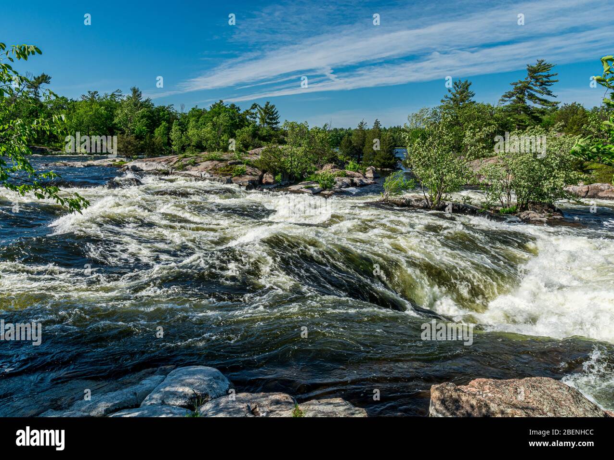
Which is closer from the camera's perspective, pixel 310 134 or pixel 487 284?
pixel 487 284

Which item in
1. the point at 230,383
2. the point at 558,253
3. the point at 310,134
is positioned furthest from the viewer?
the point at 310,134

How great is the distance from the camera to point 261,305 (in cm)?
1016

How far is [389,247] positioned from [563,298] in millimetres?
6614

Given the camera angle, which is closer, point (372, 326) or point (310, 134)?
point (372, 326)

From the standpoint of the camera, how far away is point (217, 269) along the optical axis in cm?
1224

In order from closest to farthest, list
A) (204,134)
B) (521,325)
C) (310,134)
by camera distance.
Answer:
(521,325) < (310,134) < (204,134)

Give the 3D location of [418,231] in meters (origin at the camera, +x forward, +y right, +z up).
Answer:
(19.27, 5.99, -0.09)

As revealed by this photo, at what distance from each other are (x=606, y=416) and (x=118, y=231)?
57.8ft

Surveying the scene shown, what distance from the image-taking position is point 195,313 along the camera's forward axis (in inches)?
372

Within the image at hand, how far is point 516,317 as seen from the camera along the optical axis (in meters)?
11.8

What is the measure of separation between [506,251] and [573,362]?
1044 cm

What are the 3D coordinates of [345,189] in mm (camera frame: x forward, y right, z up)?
(41341, 4392, 4721)

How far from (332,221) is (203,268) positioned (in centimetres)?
1011

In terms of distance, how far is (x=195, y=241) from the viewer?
15890mm

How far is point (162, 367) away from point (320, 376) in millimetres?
3100

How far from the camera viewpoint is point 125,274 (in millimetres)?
11899

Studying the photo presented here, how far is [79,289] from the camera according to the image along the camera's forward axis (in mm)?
10450

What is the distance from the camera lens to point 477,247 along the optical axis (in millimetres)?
17538

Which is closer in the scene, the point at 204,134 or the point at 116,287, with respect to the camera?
the point at 116,287

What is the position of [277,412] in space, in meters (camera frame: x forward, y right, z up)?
(5.07, -0.43, -2.59)

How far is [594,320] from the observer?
1101cm
